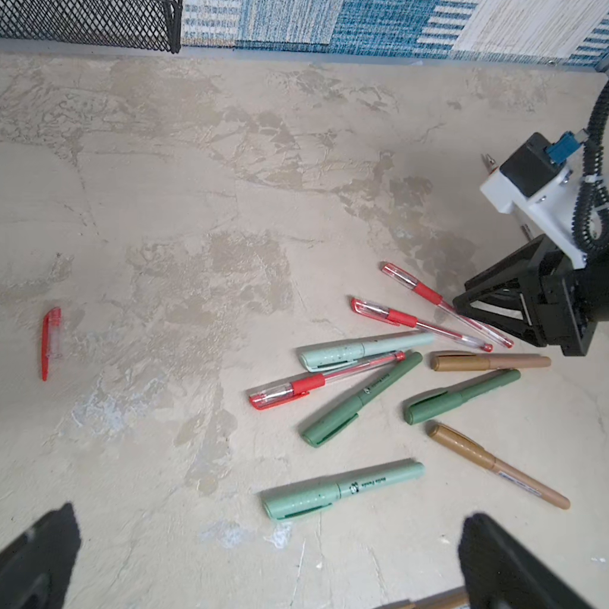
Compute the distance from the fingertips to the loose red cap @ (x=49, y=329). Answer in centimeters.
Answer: Approx. 26.6 centimetres.
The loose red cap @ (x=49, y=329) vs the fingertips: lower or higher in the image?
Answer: Higher.
